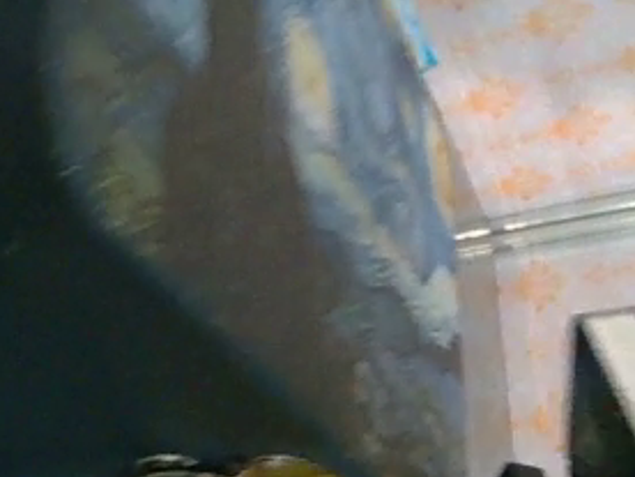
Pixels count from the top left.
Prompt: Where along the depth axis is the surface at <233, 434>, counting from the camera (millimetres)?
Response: Somewhere near 136 millimetres.

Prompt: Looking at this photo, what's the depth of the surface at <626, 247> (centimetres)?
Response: 92.0 centimetres from the camera.

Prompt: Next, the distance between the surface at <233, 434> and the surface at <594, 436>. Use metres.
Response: It's about 0.060 metres.

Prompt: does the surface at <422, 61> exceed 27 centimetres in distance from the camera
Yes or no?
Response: yes

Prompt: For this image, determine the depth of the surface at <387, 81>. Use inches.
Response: Depth: 8.3 inches.

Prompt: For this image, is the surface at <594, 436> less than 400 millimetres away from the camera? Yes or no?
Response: yes

